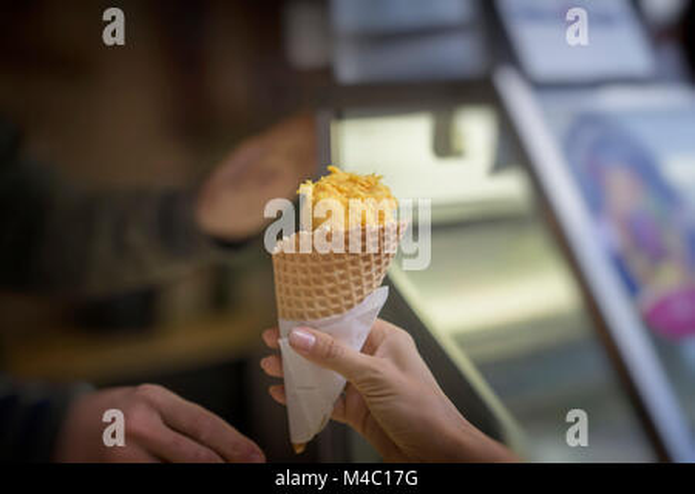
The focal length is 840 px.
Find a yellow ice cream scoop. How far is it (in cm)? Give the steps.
Position in the image: (348, 199)
Edge pixels: (298, 193), (397, 203)
Apparent size = sqrt((397 - 298)^2 + (203 - 193)^2) = 100 px
Physical size ≈ 6.5 cm
Depth = focal length * physical size / apparent size = 840 * 6.5 / 100 = 54.6 cm
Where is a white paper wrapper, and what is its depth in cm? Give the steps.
Position in the image: (320, 380)
Edge pixels: (291, 439), (379, 287)
Apparent size = sqrt((379 - 291)^2 + (439 - 287)^2) = 176 px
Physical size ≈ 11.6 cm
Depth = focal length * physical size / apparent size = 840 * 11.6 / 176 = 55.4 cm
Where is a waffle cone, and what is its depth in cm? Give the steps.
Position in the image: (331, 272)
Edge pixels: (275, 297), (403, 230)
Apparent size = sqrt((403 - 275)^2 + (297 - 230)^2) = 144 px
Physical size ≈ 9.5 cm
Depth = focal length * physical size / apparent size = 840 * 9.5 / 144 = 55.4 cm
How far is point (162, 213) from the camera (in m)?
0.650
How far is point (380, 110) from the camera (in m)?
0.646
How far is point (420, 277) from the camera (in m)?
0.578
